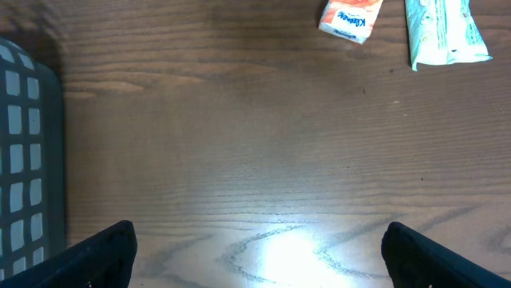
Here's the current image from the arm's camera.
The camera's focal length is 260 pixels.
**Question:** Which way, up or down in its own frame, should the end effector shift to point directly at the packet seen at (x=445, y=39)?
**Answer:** up

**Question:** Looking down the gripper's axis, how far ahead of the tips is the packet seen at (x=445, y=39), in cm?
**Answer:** 22.1 cm

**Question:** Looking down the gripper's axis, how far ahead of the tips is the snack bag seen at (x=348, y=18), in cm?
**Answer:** 22.6 cm

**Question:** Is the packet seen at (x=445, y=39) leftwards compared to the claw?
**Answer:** no

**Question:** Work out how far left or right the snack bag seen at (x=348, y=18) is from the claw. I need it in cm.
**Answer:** right: 9.4 cm

